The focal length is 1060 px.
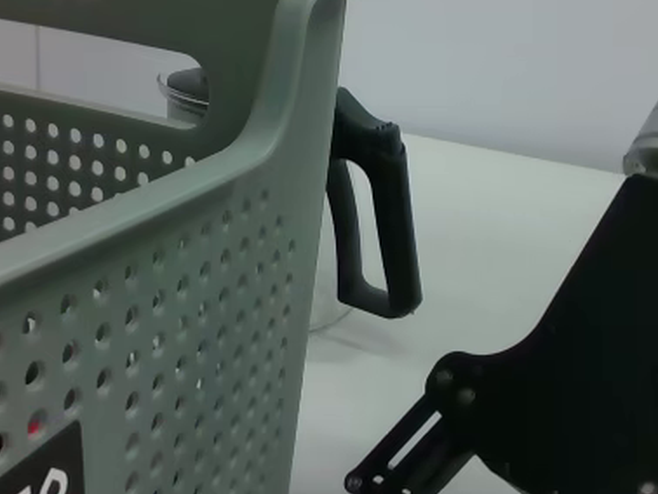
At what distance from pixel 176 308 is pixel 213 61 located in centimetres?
13.5

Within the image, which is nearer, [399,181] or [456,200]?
[399,181]

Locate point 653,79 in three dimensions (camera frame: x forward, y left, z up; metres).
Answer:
(0.833, -0.253, 0.131)

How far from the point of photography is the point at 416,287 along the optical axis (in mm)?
496

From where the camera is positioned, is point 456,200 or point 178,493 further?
point 456,200

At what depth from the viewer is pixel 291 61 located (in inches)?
9.90

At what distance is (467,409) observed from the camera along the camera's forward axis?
0.287 metres

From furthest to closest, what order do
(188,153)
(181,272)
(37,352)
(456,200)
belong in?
(456,200) > (188,153) > (181,272) > (37,352)

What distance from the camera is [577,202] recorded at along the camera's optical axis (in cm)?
76.4

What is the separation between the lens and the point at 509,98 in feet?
2.891

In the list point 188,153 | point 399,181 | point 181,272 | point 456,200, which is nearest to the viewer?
point 181,272

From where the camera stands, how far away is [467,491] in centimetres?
41.1

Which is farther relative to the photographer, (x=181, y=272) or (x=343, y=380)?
(x=343, y=380)

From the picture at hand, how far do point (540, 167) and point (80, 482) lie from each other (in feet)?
2.188

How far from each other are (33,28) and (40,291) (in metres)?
0.404

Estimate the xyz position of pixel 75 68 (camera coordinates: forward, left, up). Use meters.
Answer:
(0.600, 0.143, 0.101)

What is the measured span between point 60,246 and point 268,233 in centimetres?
10.3

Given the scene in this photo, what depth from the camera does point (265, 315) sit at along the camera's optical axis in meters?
0.293

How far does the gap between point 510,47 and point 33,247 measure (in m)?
0.733

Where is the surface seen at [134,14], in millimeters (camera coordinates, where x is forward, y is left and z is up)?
(363, 66, 80)

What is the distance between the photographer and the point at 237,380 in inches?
11.22

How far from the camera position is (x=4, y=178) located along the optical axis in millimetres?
406

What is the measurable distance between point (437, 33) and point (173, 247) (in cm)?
68.8
